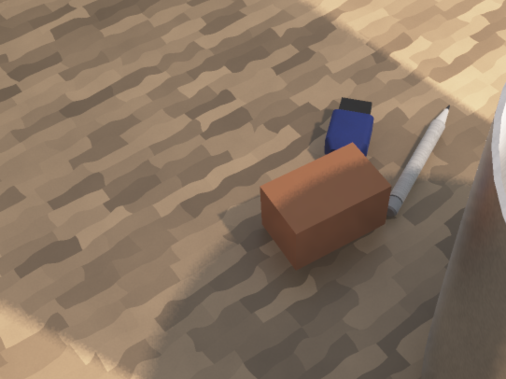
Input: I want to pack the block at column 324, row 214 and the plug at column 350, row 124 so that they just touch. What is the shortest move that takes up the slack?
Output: 0.9 cm.
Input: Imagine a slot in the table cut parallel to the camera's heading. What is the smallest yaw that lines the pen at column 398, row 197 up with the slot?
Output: 33°.
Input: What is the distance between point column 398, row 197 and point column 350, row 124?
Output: 5.1 cm.
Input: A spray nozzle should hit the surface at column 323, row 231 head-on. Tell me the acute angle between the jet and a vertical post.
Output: 90°.
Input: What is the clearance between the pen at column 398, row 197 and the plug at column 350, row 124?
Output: 2.2 cm.
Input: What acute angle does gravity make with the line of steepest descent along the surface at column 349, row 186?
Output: 90°.
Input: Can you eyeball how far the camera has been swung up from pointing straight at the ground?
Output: 39°.
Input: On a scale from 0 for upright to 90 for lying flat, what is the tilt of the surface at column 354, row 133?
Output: 90°.
